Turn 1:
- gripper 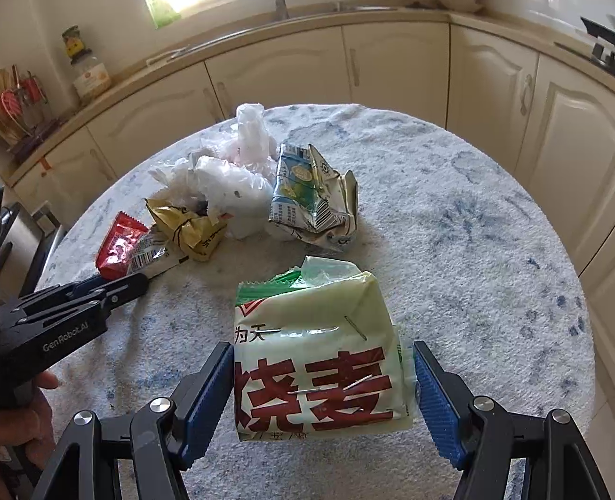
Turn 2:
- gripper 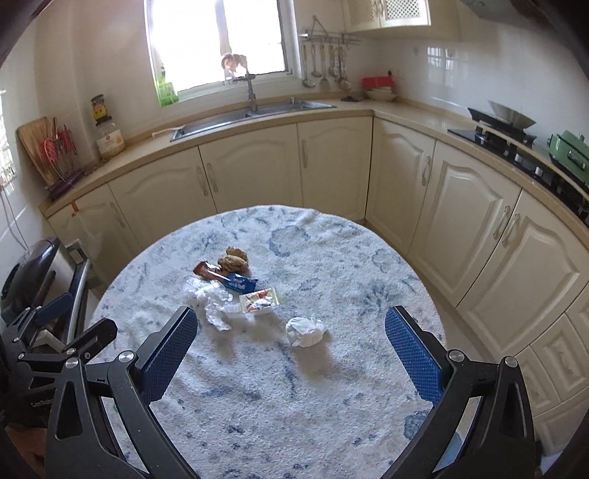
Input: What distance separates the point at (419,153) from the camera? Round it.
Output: 81 cm
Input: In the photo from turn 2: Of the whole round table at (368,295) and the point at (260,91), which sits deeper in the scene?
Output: the point at (260,91)
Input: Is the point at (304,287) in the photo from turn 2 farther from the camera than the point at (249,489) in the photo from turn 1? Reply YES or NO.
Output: YES
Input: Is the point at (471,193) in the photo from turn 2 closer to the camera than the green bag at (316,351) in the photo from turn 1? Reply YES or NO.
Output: NO
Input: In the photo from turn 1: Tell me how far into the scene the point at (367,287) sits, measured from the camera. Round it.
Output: 11 cm
